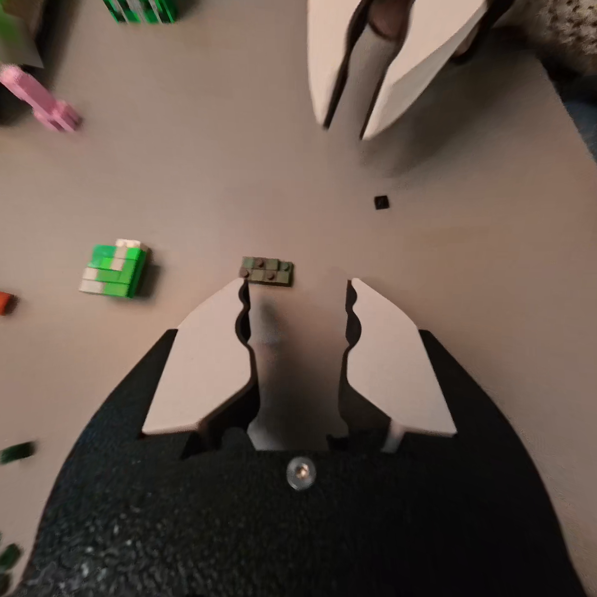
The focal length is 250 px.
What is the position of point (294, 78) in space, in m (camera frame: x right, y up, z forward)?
(-0.004, 0.183, 0.209)

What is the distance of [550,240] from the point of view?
0.491 ft

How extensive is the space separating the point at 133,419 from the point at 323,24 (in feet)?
0.52

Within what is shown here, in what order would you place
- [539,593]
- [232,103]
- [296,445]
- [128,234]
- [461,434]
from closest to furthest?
1. [539,593]
2. [461,434]
3. [296,445]
4. [128,234]
5. [232,103]

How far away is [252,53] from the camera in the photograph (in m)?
0.22

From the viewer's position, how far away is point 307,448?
0.434ft

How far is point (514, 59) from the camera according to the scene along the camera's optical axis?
191 millimetres

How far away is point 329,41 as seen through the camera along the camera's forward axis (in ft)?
0.34

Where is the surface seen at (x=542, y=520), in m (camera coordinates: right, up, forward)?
(0.046, -0.041, 0.047)

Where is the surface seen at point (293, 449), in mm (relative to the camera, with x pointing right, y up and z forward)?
(-3, -81, 134)

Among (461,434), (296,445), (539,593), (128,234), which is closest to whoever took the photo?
(539,593)

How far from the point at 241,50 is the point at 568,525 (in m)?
0.38

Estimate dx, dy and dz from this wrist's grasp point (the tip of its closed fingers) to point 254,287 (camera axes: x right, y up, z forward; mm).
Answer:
(-29, -2, 18)

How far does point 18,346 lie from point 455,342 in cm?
27.5

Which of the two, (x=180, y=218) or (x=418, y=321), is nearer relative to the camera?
(x=418, y=321)

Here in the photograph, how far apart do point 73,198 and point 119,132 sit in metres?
0.07

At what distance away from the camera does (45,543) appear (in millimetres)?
44

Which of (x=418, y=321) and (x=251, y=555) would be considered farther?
(x=418, y=321)

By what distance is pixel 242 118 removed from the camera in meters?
0.20

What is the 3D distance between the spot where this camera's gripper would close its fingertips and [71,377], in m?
0.15

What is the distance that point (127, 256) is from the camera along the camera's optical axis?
0.519 feet

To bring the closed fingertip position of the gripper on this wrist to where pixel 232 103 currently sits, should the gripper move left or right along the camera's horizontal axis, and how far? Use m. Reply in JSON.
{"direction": "left", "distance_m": 0.055}

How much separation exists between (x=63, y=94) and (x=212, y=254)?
23.2 centimetres

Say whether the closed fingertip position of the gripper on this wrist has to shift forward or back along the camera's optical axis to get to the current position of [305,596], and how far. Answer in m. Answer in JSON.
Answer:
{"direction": "back", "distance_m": 0.108}

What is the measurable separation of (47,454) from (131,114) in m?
0.26

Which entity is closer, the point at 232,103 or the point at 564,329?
the point at 564,329

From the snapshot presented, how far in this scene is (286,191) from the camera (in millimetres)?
179
